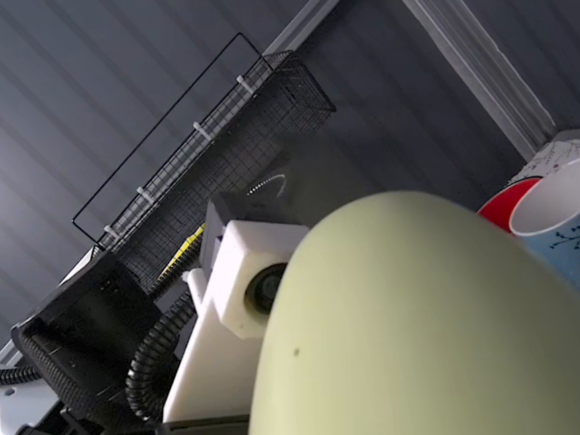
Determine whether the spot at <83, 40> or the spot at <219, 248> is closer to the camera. spot at <219, 248>
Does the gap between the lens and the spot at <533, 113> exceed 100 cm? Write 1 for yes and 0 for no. 0
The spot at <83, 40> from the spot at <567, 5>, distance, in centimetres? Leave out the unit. 63.3
